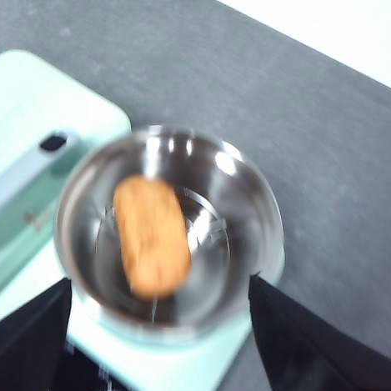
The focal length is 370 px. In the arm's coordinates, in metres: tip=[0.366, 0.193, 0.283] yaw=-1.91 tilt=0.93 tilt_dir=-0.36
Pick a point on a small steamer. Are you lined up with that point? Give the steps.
Small steamer: at (240, 242)
Spot straight below the gripper: (151, 373)
Gap right in the picture ≈ 0.069 m
Gap up in the picture ≈ 0.090 m
Picture right, in the arm's axes = (cos(yaw), sin(yaw)) = (cos(-1.91), sin(-1.91)) = (-0.333, -0.943)
Picture up, in the arm's axes = (-sin(yaw), cos(yaw)) = (0.943, -0.333)
Move = gap right × picture right + gap up × picture up = 0.069 × (-0.333, -0.943) + 0.090 × (0.943, -0.333) = (0.062, -0.095) m
New position = tip + move = (0.366, 0.193) + (0.062, -0.095) = (0.428, 0.098) m
Length of the move = √(0.062² + (-0.095)²) = 0.113 m
Lined up (within 0.02 m)? 0.113 ≥ 0.02, so no
